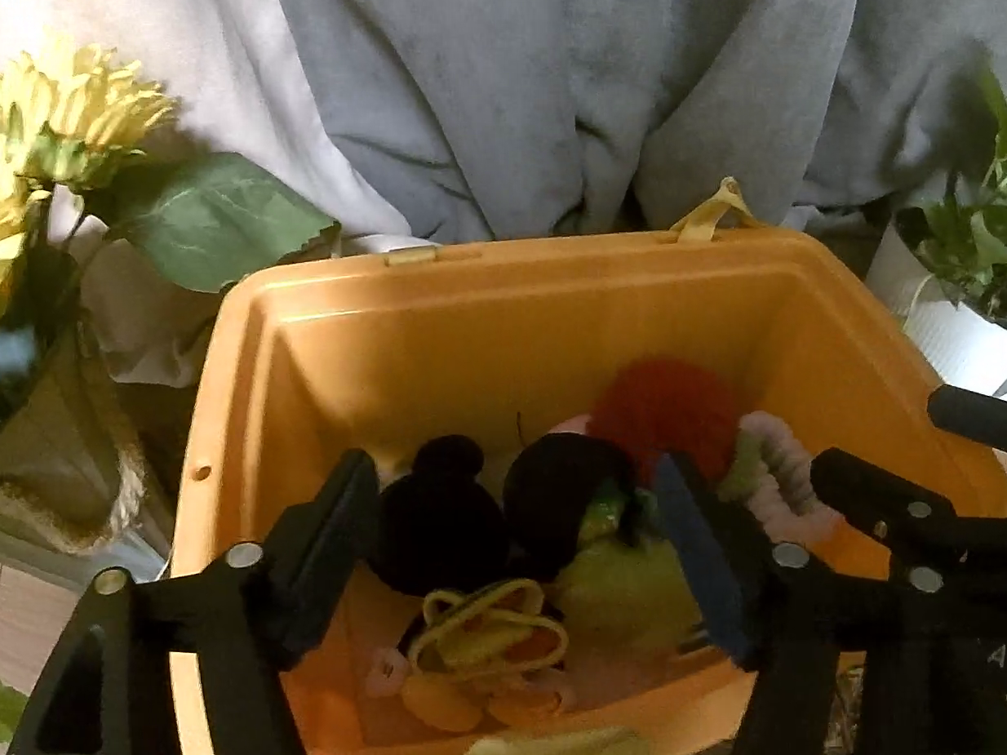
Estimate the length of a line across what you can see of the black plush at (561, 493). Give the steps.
Physical size ≈ 6.2 cm
Endpoints: (512, 535), (618, 447)
Size in pixels = sqrt((618 - 512)^2 + (535 - 447)^2) = 138 px
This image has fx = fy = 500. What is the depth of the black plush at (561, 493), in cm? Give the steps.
Distance = focal length * physical size / size in pixels = 500 * 6.2 / 138 = 22.5 cm
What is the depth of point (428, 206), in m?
0.353
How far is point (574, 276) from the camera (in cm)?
21.7
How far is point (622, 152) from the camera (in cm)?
28.3
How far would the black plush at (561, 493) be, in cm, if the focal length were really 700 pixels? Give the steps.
Distance = focal length * physical size / size in pixels = 700 * 6.2 / 138 = 31.4 cm
